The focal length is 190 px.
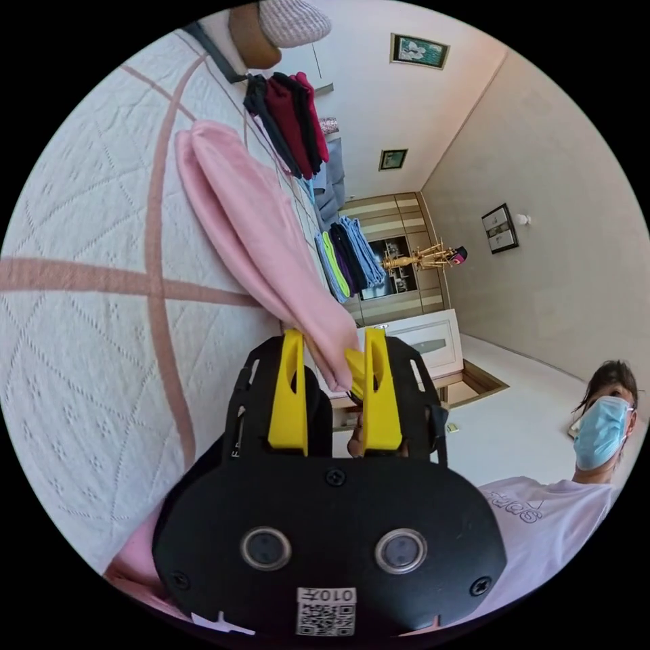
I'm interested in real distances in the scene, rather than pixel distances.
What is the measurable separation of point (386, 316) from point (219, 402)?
4.44 m

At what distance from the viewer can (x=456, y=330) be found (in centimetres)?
243.2

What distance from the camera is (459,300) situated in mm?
3523

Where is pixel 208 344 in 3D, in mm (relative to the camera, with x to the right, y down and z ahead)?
(-94, 10, 134)

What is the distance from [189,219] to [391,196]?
5.08 m

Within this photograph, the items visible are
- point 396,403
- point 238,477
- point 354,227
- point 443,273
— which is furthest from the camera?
point 443,273

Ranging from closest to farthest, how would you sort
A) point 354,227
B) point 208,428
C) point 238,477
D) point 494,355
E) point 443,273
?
1. point 238,477
2. point 208,428
3. point 354,227
4. point 494,355
5. point 443,273

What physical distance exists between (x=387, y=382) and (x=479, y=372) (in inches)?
112.52

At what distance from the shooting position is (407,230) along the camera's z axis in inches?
150.80

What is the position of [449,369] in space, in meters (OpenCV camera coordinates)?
(1.865, 0.567, 2.504)

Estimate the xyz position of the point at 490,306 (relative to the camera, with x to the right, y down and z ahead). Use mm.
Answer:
(2845, -443, 2543)

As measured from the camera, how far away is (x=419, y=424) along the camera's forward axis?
0.07 m

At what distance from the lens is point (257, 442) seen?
0.200ft

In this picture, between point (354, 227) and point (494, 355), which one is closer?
point (354, 227)

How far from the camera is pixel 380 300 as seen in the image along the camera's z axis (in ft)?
14.20

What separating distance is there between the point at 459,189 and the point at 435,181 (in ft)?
2.76

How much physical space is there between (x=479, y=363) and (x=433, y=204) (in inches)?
138.10

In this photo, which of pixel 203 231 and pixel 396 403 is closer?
pixel 396 403

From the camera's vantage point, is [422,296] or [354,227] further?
[422,296]

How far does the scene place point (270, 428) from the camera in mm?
66

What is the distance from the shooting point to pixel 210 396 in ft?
0.42

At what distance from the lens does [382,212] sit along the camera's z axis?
385.3cm
